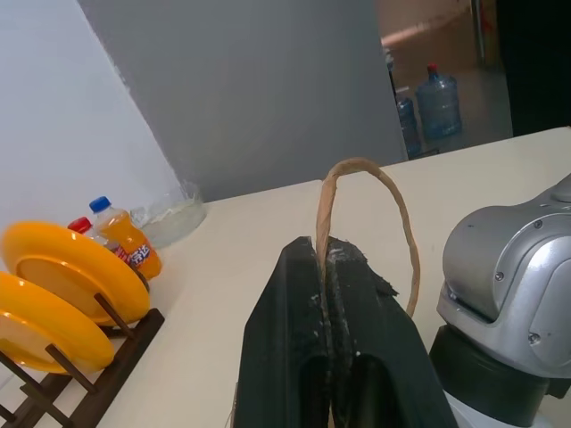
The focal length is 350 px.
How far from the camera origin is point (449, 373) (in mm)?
175

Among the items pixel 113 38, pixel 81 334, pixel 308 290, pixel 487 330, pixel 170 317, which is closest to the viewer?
pixel 308 290

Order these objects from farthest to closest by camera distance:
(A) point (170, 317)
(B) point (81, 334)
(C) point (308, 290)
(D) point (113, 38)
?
(D) point (113, 38)
(A) point (170, 317)
(B) point (81, 334)
(C) point (308, 290)

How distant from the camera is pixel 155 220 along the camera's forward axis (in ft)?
2.127

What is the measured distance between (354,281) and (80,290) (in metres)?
0.411

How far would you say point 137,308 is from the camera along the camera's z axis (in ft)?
1.398

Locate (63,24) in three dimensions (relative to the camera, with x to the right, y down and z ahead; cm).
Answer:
(-40.8, -35.8, 64.4)

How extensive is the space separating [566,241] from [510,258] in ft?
0.071

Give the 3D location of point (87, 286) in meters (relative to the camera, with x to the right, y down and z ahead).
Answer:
(-0.219, 0.078, 0.391)

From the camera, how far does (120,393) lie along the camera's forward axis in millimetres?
393

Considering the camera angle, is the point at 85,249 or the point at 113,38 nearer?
the point at 85,249

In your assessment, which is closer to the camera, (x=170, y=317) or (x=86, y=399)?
(x=86, y=399)

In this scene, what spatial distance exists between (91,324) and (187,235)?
0.335 m

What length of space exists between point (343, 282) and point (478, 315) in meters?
0.131

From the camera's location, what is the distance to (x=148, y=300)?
427mm

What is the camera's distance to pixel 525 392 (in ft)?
0.518

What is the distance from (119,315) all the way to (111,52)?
0.572 metres

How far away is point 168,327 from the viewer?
1.503ft

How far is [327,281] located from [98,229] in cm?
50.6

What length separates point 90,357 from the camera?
0.364m

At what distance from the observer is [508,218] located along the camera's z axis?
16.3cm

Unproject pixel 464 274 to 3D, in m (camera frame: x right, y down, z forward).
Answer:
(0.086, 0.028, 0.168)

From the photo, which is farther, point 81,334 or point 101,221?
point 101,221
